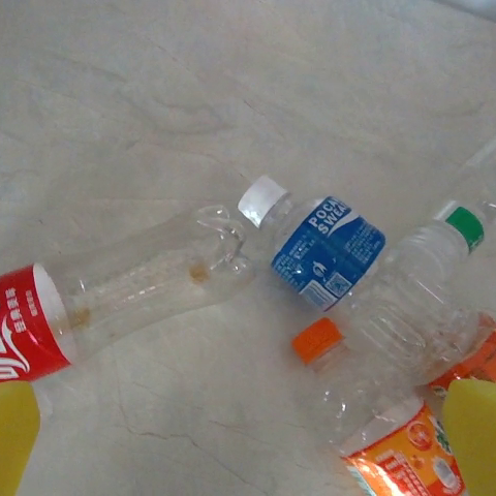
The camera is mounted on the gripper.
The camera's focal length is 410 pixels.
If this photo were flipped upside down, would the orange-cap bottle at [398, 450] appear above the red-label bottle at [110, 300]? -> yes
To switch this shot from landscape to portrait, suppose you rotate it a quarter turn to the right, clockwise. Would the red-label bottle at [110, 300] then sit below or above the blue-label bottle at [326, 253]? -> above
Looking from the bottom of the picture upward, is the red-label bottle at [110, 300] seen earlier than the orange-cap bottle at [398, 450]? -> no
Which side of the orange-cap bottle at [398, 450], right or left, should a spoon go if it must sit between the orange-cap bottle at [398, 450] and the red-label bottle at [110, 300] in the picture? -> left
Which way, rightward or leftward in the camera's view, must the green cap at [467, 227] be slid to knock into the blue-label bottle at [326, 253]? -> leftward
